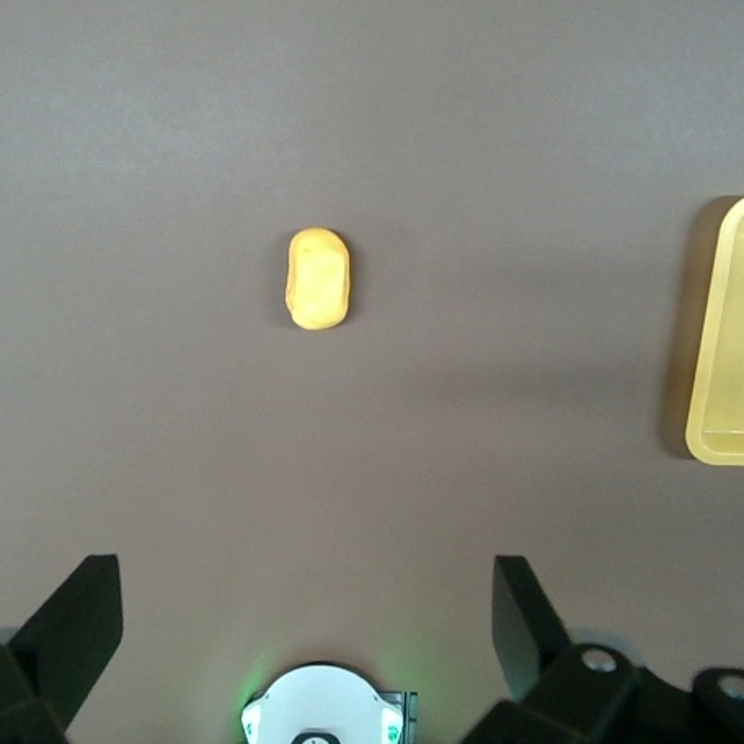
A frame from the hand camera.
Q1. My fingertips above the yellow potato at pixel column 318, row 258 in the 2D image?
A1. No.

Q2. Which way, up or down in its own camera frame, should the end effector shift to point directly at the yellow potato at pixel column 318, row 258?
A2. Up.

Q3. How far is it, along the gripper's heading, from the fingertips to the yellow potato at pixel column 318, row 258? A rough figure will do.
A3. 394 millimetres.

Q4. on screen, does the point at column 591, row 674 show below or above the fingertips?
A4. Below.

